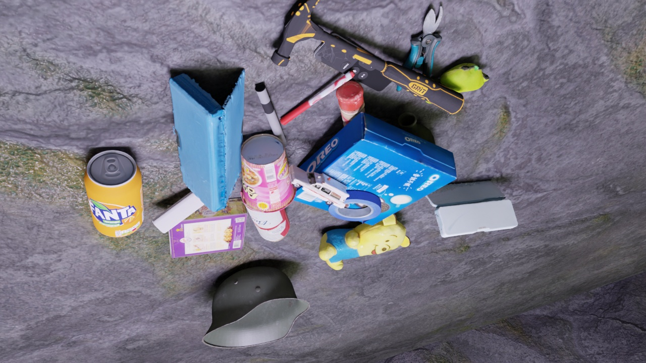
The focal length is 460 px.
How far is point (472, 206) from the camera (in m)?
1.010
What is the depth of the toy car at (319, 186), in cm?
76.1
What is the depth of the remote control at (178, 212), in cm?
82.2
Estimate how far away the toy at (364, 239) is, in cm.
109.9
